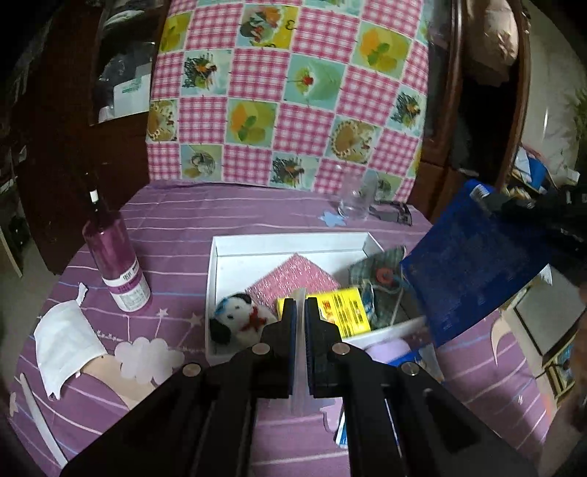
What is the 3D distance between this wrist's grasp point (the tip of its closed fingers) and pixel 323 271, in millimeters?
189

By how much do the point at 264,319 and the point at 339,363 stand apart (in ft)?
0.542

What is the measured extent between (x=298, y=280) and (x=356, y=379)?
23.8 centimetres

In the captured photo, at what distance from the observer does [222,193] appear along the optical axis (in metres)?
0.531

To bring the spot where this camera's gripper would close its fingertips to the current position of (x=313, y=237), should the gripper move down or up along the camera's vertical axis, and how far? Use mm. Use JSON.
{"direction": "up", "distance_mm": 49}

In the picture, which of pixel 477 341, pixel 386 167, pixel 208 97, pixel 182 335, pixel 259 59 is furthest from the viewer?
pixel 386 167

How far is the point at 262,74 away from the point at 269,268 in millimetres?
406

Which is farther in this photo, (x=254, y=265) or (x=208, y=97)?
(x=208, y=97)

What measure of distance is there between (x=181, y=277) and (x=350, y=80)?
50.0 centimetres

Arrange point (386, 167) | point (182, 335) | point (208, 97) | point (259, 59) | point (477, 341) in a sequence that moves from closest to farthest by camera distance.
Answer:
point (182, 335), point (477, 341), point (259, 59), point (208, 97), point (386, 167)

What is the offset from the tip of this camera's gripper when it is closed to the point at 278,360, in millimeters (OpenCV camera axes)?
(-7, 6, -58)

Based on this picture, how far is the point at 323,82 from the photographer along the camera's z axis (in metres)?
0.386

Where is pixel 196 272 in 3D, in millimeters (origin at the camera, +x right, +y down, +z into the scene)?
(-156, 40, 316)

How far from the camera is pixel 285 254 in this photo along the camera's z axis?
1.213ft

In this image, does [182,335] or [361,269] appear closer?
[182,335]

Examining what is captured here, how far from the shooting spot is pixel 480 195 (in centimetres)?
13.6

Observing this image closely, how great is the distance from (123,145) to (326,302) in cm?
69.9

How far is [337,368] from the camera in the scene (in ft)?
0.228

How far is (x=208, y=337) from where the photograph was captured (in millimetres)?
198

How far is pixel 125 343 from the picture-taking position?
0.637 ft

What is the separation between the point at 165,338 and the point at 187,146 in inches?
18.48

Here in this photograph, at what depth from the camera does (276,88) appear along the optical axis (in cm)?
40.1

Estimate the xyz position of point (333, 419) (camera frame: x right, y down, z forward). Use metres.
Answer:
(0.035, 0.171, 0.172)

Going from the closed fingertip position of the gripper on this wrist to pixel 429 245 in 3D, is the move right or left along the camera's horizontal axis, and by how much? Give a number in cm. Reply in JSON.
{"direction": "right", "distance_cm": 13.1}

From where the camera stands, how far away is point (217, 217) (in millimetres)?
448

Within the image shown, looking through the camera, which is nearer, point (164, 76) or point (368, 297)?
point (368, 297)

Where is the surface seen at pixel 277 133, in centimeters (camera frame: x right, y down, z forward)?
(-5.0, -26.3, 47.9)
